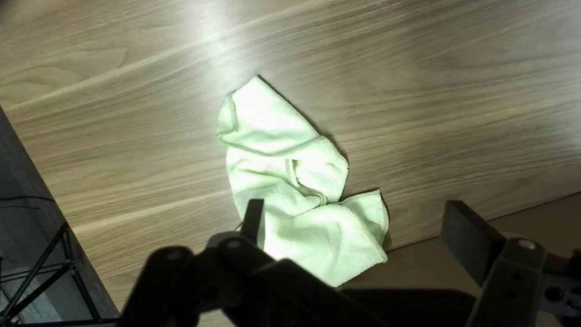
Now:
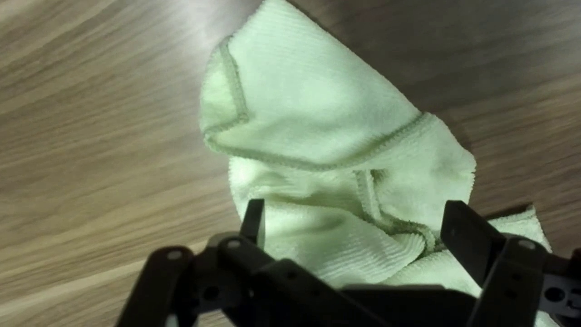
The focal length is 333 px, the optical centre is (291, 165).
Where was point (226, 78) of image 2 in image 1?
[230, 110]
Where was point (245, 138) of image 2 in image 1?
[235, 139]
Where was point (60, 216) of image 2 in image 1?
[132, 172]
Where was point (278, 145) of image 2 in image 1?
[250, 143]
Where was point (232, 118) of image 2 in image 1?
[230, 129]
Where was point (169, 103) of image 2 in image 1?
[200, 119]
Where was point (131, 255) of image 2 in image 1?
[168, 199]
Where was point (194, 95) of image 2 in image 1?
[213, 116]
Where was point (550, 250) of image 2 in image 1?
[389, 214]
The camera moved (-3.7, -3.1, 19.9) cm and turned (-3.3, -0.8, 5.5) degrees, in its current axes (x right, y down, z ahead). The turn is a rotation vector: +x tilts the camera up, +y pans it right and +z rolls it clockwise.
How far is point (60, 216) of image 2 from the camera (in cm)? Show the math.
Match in image 1: (132, 172)
Lens distortion: small
Corrected for the turn = (132, 172) rotated by (3.3, 0.8, -5.5) degrees = (138, 168)
Parallax in x = 138 - 60 = 78 px
Pixels from centre = 138 - 291 = -153 px
Depth = (focal length × move right - pixels from centre × move ahead) / parallax = (333 × (-3.7) - (-153) × 19.9) / 78 = (-1232.1 - (-3044.7)) / 78 = 1812.6 / 78 = 23.2 cm
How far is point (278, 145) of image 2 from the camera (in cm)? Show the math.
Match in image 1: (250, 143)
Lens distortion: small
Corrected for the turn = (250, 143) rotated by (3.3, 0.8, -5.5) degrees = (252, 128)
Parallax in x = 252 - 278 = -26 px
Pixels from centre = 252 - 291 = -39 px
Depth = (focal length × move right - pixels from centre × move ahead) / parallax = (333 × (-3.7) - (-39) × 19.9) / (-26) = (-1232.1 - (-776.1)) / (-26) = -456 / (-26) = 17.5 cm
